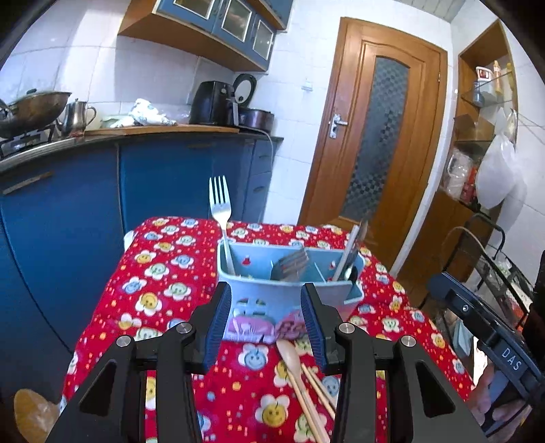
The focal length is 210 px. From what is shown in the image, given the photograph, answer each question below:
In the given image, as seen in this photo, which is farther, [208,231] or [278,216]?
[278,216]

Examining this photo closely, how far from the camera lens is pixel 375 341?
68 millimetres

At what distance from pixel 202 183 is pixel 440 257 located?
4.476 ft

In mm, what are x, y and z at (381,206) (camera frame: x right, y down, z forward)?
(825, -197, 1360)

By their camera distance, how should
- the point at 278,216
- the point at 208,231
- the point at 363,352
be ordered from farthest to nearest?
the point at 278,216, the point at 208,231, the point at 363,352

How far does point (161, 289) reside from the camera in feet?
0.930

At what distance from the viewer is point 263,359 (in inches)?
8.65

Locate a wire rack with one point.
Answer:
(503, 272)

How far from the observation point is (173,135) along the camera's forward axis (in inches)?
23.54

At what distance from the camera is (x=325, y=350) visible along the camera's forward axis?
0.067 metres

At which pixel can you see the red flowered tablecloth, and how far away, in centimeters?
[163, 286], 29.0 centimeters

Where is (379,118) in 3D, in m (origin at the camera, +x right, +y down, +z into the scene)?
(0.762, -0.785, 1.125)

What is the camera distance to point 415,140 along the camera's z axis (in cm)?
108.2

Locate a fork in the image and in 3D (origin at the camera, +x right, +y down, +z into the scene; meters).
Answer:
(220,208), at (-0.055, -0.030, 0.242)

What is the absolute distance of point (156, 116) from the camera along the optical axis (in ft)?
1.800

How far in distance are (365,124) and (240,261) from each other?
1.397 m

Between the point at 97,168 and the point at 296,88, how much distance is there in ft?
4.642

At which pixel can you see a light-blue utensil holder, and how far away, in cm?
(286,290), 20.1 cm

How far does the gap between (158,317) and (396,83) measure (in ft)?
5.600

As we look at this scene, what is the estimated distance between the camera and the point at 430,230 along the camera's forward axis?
1082 millimetres

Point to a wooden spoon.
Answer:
(290, 357)

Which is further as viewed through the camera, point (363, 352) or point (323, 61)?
point (323, 61)

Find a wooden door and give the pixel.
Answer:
(374, 143)
